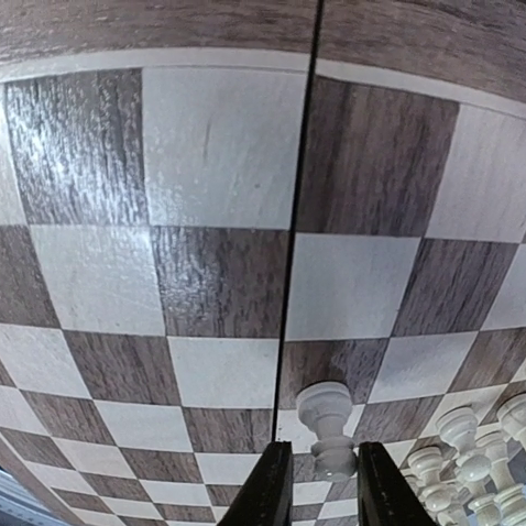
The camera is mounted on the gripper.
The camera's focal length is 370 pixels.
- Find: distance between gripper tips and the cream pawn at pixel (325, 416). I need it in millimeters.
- 13 mm
